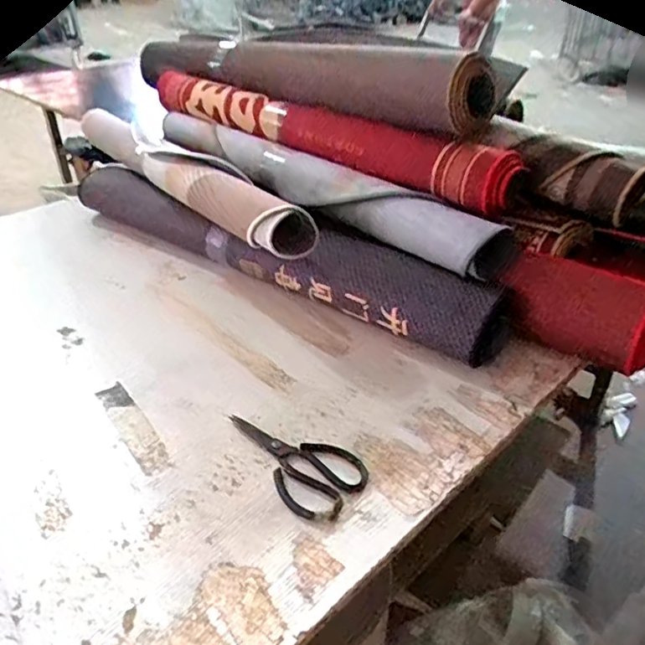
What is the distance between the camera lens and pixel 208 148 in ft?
4.055

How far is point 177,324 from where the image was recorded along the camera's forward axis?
95.1cm

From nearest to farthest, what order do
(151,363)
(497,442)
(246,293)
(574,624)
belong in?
(497,442), (151,363), (246,293), (574,624)

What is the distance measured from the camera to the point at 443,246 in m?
0.891

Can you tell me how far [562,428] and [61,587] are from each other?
1535 mm

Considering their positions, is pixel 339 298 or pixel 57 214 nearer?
pixel 339 298

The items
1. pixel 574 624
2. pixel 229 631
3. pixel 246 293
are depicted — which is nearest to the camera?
pixel 229 631

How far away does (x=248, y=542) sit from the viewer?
0.632 metres

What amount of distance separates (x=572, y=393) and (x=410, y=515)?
1.303 metres

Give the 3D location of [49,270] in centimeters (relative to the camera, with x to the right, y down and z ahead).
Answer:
(-54.6, -10.5, 113.0)

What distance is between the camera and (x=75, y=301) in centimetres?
102.5

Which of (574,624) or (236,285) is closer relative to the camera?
(236,285)

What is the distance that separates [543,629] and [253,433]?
2.921 feet

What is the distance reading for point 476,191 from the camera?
0.878 meters

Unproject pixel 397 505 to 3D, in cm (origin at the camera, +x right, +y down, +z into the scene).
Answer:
(8.9, 21.8, 67.2)

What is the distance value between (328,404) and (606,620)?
0.954 metres

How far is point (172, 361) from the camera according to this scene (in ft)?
2.874

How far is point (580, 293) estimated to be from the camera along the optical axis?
2.927 ft

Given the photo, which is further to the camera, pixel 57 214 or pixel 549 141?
pixel 57 214

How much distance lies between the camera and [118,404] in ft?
2.650

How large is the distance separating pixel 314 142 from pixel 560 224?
1.593ft

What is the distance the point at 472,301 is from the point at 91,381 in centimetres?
59.5

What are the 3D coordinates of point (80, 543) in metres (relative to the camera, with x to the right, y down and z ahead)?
(-0.271, 0.247, 0.633)
